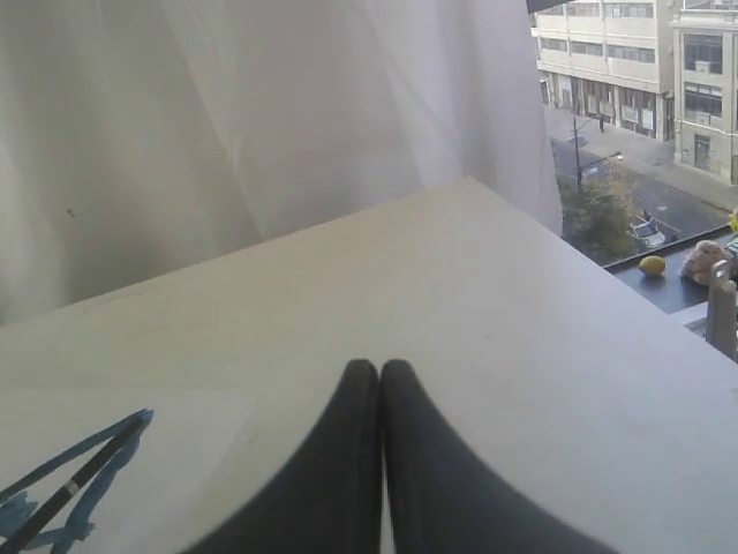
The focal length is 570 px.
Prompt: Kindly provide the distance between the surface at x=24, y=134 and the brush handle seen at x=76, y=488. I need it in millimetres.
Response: My estimate is 509 mm.

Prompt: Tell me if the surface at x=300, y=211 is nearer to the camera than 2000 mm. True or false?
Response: true

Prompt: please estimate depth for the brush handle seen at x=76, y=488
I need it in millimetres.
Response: I'd estimate 386 mm.

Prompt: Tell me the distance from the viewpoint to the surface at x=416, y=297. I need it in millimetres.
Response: It's about 537 mm away.

